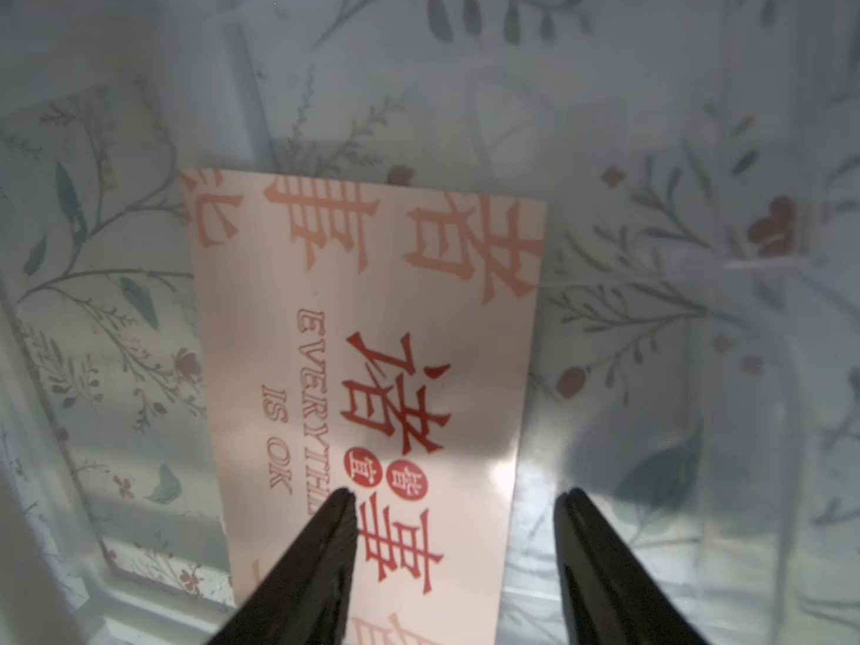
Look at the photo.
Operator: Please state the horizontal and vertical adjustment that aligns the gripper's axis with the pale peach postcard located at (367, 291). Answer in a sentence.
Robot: Shift 25 millimeters to the left and 42 millimeters up.
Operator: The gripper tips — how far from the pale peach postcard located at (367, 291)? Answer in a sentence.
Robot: The gap is 55 millimeters.
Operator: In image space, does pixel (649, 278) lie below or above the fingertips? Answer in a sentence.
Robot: Pixel (649, 278) appears above the fingertips in the picture.
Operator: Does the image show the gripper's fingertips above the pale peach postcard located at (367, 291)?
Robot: No.
